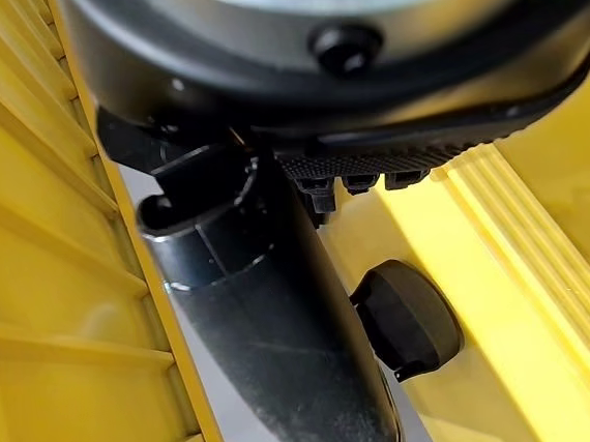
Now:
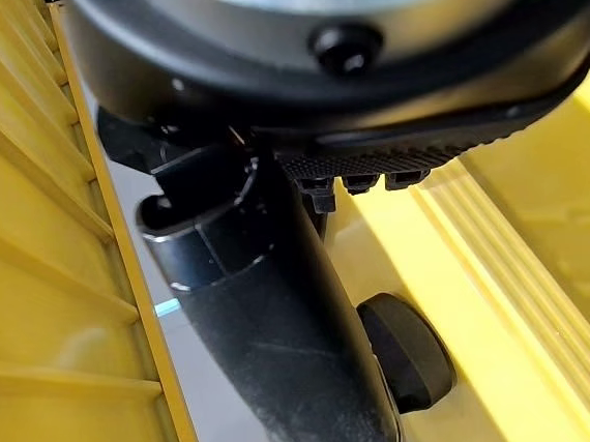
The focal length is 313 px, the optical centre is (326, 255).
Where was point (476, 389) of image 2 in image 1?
[485, 351]
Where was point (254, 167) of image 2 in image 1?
on the gripper
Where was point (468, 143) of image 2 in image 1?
on the gripper
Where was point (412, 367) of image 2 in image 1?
[421, 332]
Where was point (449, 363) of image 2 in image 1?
[458, 328]
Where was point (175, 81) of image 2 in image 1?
on the gripper
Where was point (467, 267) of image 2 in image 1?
[479, 227]
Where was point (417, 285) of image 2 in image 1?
[426, 250]
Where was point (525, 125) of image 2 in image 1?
on the gripper
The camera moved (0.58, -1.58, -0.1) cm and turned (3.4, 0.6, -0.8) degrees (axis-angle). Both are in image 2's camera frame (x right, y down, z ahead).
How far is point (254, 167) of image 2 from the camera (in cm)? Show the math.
Match in image 1: it moves with the camera, so can't triangulate
Depth by eye ≈ 5.9 cm
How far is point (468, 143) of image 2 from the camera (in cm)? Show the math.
Match in image 1: it moves with the camera, so can't triangulate
Depth by eye ≈ 6.1 cm
